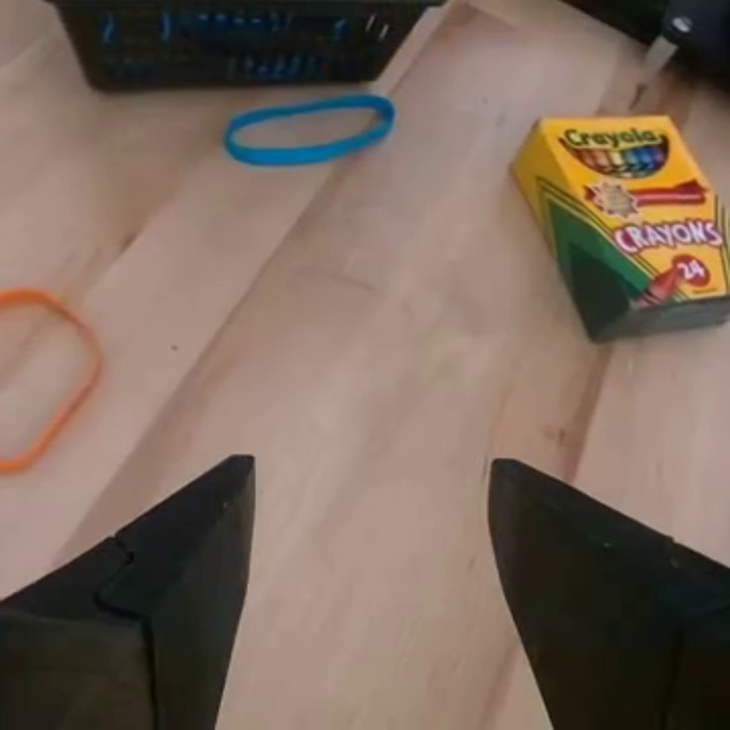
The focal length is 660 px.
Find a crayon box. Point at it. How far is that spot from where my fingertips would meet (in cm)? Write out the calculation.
Where the fingertips would meet: at (387, 480), depth ≈ 10.9 cm
Crayon box: at (645, 228), depth ≈ 26.5 cm
Forward = object depth − fingertip depth = 26.5 − 10.9 = 15.6 cm
Right of the fingertips ≈ 12.0 cm
Down from the fingertips ≈ -7.5 cm
Straight-line distance = √(forward² + right² + down²) = √(15.6² + 12.0² + (-7.5)²) = 21.1 cm
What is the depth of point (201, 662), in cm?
7.5
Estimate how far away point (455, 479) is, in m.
0.229
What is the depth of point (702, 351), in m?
0.277
